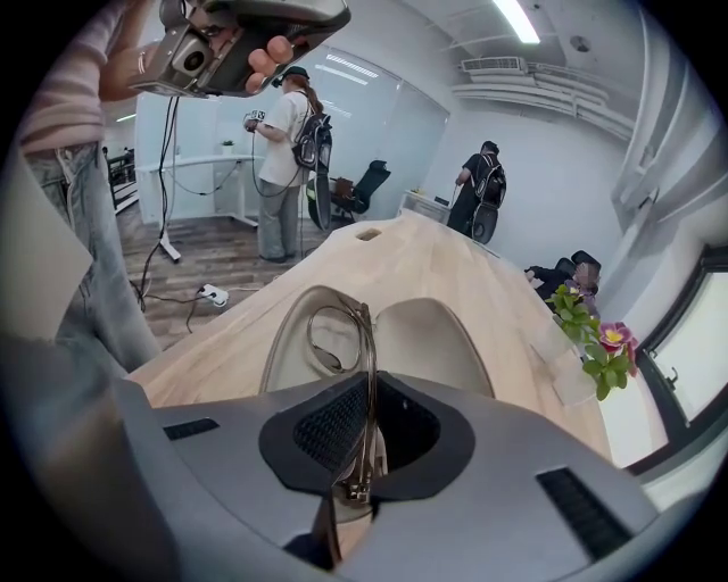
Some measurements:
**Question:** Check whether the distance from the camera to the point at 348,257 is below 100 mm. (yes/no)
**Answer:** No

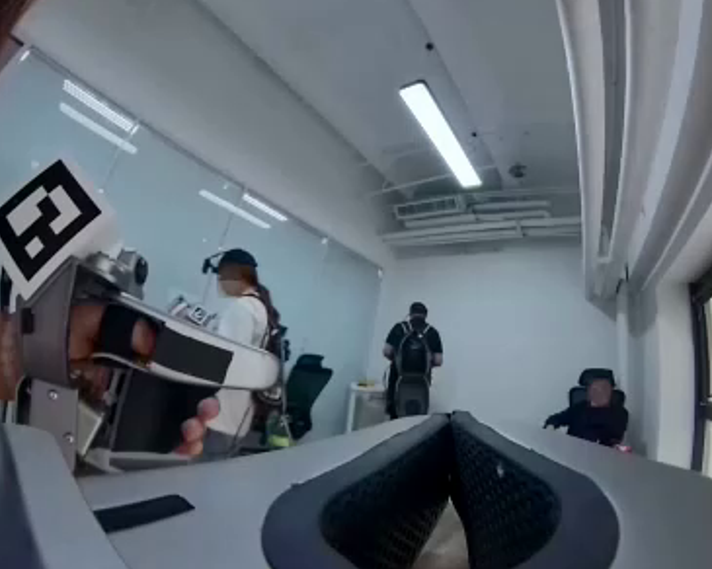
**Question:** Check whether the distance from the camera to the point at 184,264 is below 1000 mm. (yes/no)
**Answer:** No

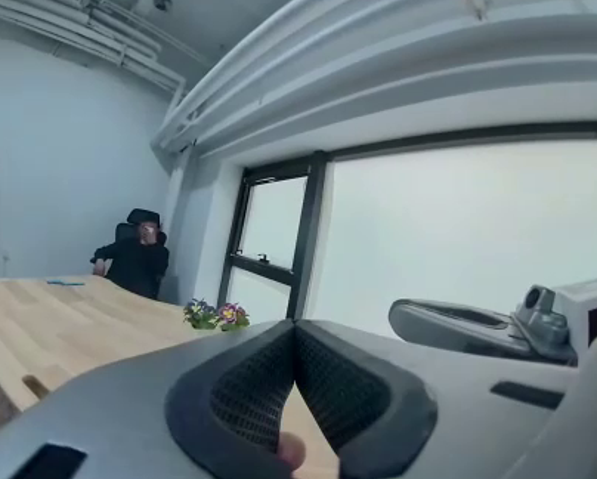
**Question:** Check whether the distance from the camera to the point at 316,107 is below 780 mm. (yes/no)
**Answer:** No

